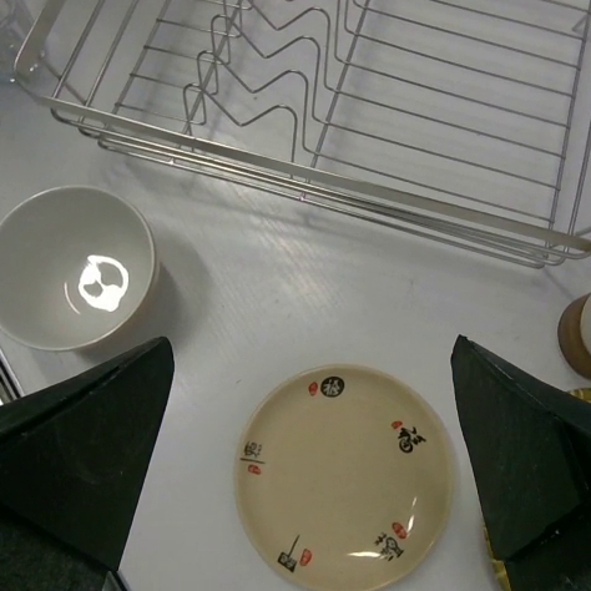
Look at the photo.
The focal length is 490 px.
If someone blew on the white bowl near x=69, y=267 from the side facing away from the middle of the photo, which way would it drift in the image, right or left?
right

Sliding the white bowl near x=69, y=267 straight sideways out of the frame, which way is the shorter trip, right or left?
left

